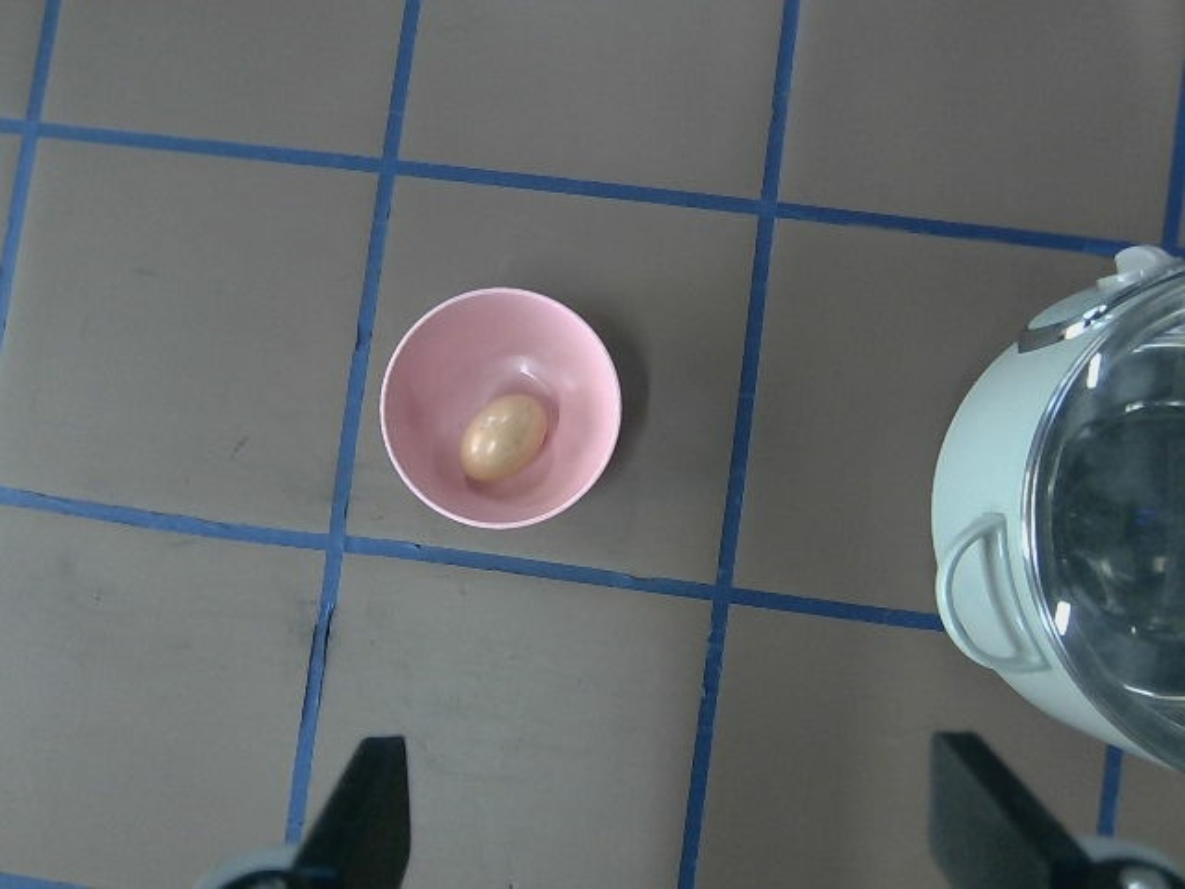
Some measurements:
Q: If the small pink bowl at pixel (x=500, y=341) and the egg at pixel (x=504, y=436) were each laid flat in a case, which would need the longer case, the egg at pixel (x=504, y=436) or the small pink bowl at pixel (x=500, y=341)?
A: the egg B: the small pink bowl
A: B
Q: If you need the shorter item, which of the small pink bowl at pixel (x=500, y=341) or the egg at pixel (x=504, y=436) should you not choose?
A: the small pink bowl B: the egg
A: A
